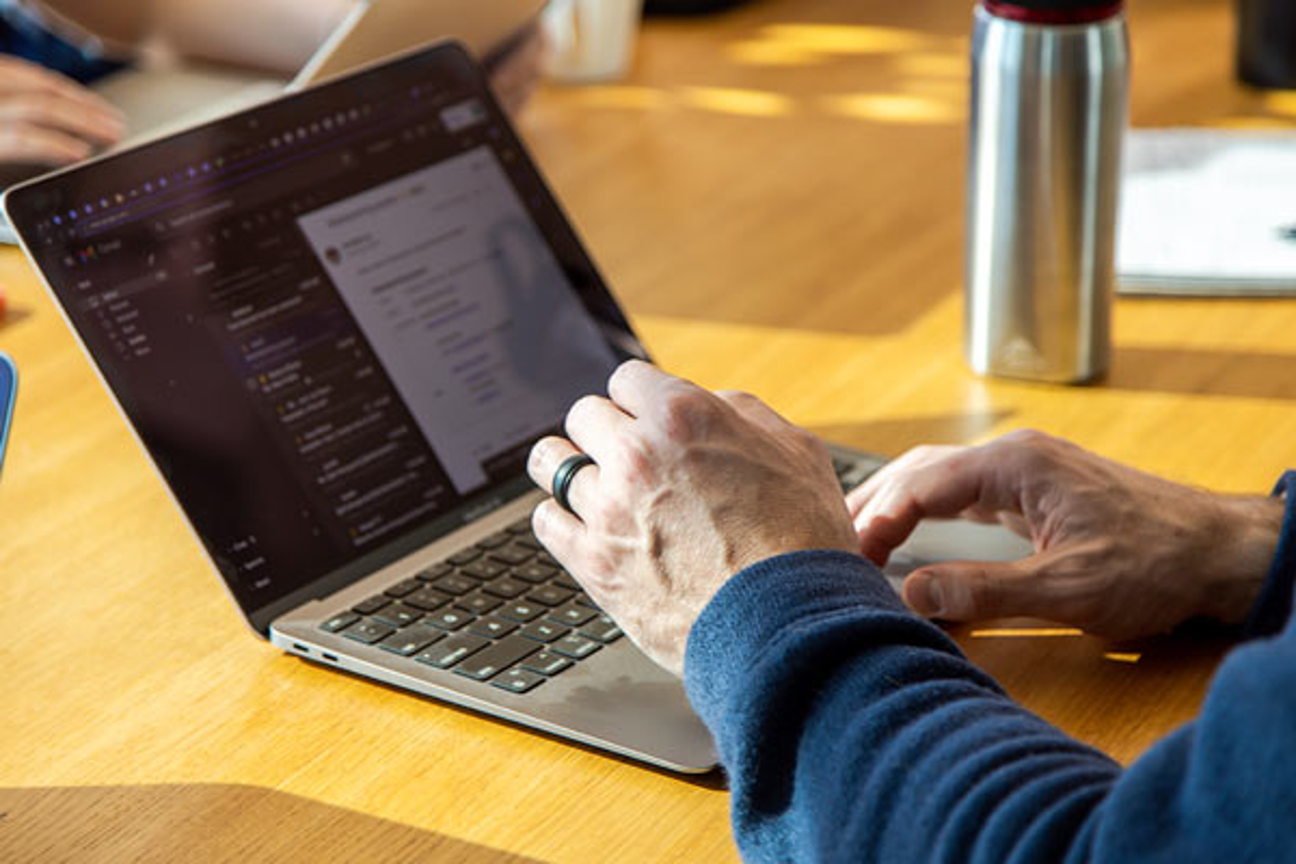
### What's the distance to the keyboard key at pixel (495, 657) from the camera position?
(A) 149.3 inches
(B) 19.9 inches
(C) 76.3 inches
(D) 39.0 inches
(D) 39.0 inches

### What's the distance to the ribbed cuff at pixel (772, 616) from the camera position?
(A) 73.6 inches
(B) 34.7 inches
(B) 34.7 inches

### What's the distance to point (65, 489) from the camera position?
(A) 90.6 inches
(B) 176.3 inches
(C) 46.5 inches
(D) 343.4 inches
(C) 46.5 inches

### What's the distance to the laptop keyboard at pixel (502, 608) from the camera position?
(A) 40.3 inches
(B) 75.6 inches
(A) 40.3 inches

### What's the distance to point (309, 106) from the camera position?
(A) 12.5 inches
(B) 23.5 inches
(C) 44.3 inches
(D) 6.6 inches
(C) 44.3 inches

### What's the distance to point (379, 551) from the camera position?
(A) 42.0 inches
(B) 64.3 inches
(A) 42.0 inches

